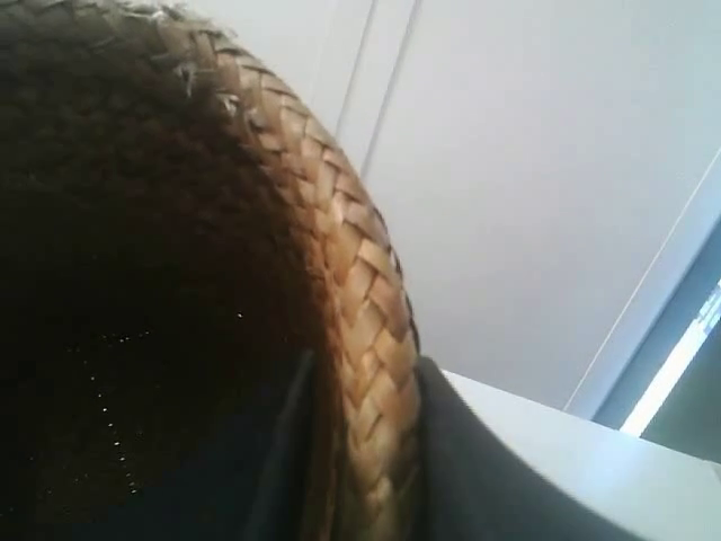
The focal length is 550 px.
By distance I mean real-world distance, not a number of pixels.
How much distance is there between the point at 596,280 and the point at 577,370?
20.0 cm

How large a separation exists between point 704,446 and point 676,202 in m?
0.404

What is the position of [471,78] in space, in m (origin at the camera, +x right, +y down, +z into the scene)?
(0.177, -0.268, 0.883)

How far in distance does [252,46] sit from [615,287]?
75.7cm

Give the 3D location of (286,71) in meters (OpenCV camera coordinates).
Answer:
(-0.122, -0.297, 0.938)

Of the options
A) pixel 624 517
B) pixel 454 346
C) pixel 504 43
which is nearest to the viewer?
pixel 624 517

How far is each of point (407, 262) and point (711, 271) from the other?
0.516m

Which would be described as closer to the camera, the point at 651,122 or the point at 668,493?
the point at 668,493

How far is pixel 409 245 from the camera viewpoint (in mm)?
1039

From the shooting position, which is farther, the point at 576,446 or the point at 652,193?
the point at 652,193

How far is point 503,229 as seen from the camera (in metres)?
0.989

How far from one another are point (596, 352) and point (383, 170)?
53.1cm

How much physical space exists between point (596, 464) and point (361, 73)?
659 millimetres

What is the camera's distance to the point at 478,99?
89.6 cm

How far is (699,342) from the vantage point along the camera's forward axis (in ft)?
3.059

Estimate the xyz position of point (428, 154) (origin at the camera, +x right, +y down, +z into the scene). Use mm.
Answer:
(119, -160, 954)

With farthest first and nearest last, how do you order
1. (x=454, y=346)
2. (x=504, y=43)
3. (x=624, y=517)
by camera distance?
(x=454, y=346)
(x=504, y=43)
(x=624, y=517)

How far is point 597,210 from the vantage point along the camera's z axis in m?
0.941

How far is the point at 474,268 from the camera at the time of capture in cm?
103.5

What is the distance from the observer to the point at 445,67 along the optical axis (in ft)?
2.897

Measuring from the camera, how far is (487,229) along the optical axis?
3.263 ft

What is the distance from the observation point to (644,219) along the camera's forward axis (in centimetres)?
93.3

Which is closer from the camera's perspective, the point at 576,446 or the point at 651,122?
the point at 576,446
